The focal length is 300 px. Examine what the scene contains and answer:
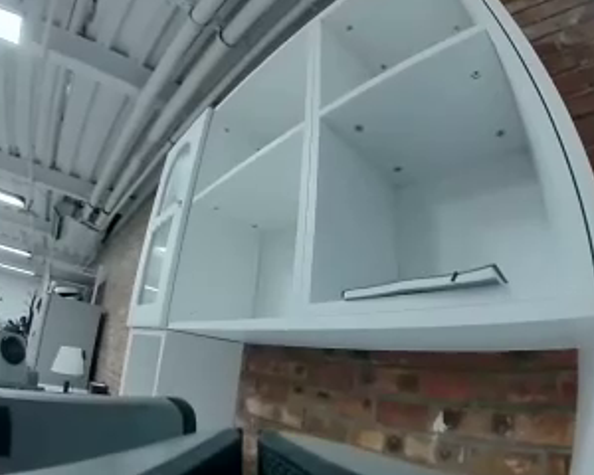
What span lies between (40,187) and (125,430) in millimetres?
4068

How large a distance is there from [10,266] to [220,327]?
505.0 cm

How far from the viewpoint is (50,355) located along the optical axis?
1.934 m

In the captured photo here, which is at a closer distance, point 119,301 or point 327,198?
point 327,198

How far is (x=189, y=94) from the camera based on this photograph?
152.2 centimetres

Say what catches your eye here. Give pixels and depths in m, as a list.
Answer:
- book (426, 282): 0.251 m

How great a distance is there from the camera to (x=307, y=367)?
2.233 ft

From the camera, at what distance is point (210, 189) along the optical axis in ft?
2.221

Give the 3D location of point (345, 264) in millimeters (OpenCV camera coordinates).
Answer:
(68, 36, 418)

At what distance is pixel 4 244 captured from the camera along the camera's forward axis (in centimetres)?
318.7

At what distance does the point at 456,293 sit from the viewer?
0.235 metres

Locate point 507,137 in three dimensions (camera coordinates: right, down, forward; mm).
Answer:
(337, -167, 440)

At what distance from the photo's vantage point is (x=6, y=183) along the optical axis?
2.536m

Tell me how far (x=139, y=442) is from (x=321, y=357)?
0.627 metres

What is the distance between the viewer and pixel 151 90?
58.49 inches

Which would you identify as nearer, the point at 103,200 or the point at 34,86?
the point at 34,86

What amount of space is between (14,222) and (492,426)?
16.147ft
